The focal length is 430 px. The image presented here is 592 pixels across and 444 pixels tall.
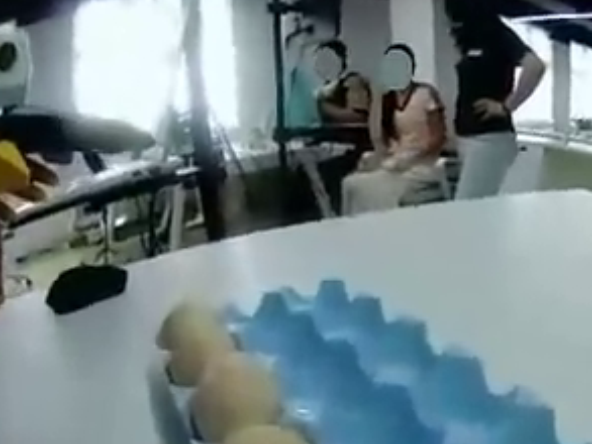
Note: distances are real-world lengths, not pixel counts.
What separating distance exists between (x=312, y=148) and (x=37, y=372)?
196.2 cm

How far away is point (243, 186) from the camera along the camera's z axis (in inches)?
88.92

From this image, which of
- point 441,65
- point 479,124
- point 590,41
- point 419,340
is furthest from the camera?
point 590,41

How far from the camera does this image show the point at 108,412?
0.779 feet

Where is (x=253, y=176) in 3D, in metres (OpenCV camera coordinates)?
(-0.225, -0.244, 2.242)

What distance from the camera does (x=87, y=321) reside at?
38.2cm

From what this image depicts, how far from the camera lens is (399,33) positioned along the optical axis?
429.5cm

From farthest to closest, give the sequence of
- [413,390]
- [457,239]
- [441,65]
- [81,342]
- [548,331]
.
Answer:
[441,65] → [457,239] → [81,342] → [548,331] → [413,390]

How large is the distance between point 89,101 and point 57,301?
419.4 centimetres

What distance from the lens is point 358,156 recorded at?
241.7 cm

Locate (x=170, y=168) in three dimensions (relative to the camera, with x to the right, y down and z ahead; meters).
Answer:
(-0.181, -0.083, 0.601)

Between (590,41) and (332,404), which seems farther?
(590,41)

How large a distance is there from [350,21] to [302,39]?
11.140ft

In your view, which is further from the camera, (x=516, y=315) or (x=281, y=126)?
(x=281, y=126)

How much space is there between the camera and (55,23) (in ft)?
11.798

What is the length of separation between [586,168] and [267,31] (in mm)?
3491

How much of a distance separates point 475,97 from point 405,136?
1.904 ft

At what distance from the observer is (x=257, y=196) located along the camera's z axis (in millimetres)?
2278

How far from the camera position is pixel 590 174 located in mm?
2873

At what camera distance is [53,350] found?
1.087 feet

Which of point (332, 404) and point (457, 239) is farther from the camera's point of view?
point (457, 239)

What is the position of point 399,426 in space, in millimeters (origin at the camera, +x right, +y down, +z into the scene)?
(44, 88, 164)

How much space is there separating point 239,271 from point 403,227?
246 millimetres
